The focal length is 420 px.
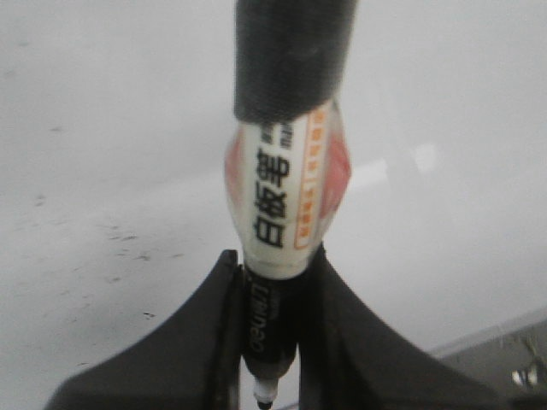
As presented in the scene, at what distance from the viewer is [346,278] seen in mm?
302

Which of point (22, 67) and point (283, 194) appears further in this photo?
point (22, 67)

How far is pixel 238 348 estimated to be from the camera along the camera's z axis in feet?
0.331

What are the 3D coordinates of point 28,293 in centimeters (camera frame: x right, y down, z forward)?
(-14.4, 6.3, 24.7)

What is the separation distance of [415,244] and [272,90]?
0.255m

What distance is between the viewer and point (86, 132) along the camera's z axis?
0.666 feet

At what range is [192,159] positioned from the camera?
0.223 meters

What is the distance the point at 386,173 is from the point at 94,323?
0.209 meters

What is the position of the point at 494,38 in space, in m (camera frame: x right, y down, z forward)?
(0.115, -0.077, 0.220)

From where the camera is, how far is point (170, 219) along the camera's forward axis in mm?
241

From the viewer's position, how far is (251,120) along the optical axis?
7.5 centimetres

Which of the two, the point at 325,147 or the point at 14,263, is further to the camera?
the point at 14,263

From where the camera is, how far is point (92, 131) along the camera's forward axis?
20.3 centimetres

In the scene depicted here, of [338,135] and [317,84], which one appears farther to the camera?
[338,135]

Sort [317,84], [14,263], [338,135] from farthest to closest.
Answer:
[14,263] → [338,135] → [317,84]

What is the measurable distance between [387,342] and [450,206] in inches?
9.06

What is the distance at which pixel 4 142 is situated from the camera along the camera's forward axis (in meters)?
0.197

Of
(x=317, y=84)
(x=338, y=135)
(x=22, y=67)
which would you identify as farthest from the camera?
(x=338, y=135)

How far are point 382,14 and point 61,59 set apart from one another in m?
0.147

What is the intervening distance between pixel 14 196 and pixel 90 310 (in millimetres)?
91

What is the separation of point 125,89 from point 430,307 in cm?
28.4

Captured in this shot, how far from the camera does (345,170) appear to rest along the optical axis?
0.139m

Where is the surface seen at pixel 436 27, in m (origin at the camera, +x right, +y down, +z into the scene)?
(0.081, -0.079, 0.210)
